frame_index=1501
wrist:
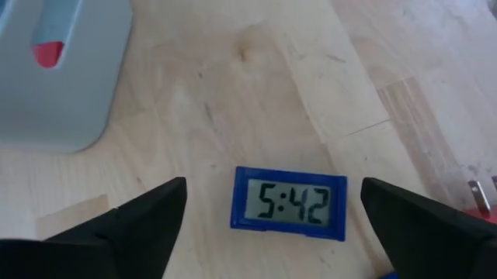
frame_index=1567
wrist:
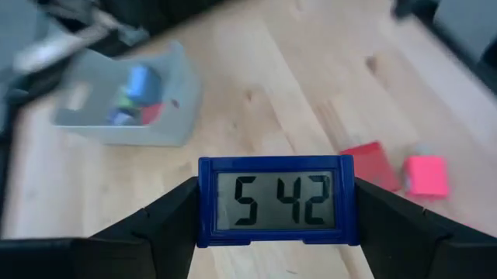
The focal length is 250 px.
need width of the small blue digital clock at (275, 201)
1.2 inches

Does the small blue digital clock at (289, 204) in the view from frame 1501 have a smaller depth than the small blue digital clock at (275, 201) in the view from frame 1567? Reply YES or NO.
NO

